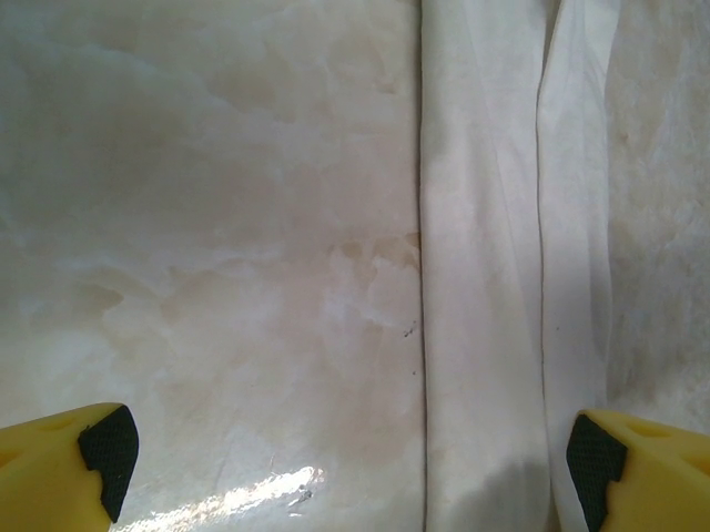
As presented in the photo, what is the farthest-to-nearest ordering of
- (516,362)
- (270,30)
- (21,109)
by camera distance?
1. (516,362)
2. (270,30)
3. (21,109)

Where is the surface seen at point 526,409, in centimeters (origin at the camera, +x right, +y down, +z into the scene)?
(10.7, 8.4, 25.9)

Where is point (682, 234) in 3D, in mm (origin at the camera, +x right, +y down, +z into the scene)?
(310, -33, 398)

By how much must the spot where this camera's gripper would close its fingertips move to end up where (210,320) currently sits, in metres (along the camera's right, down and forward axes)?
(-0.049, -0.016, 0.058)

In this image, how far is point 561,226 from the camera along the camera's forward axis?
0.276m

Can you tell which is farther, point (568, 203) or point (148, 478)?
point (568, 203)

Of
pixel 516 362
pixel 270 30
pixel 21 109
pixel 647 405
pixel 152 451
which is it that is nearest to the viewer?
pixel 21 109

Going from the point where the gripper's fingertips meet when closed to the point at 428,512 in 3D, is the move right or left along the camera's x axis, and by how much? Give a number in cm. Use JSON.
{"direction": "right", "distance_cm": 3.9}

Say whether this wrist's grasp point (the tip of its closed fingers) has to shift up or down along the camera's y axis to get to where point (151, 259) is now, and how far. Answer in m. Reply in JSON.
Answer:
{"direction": "up", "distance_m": 0.037}

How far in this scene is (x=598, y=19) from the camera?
30.5 cm

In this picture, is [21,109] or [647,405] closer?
[21,109]

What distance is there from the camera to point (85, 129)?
0.427 feet

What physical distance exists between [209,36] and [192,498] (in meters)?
0.160

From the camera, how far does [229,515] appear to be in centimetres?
15.6

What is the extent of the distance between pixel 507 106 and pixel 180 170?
18.8 centimetres

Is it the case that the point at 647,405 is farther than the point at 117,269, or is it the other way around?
the point at 647,405

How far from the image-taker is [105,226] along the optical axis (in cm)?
13.3

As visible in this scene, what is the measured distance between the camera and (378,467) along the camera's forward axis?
19.6 cm

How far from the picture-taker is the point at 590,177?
0.979ft

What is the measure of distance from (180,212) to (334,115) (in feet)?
0.248

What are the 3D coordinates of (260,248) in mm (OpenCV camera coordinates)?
(-33, -8, 163)

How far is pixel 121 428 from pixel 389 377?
128 millimetres

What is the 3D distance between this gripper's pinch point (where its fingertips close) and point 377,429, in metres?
0.109

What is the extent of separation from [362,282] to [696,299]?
1.325 ft

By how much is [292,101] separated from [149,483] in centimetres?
14.5

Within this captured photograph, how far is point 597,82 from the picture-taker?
11.99 inches

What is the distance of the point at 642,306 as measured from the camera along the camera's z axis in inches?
13.83
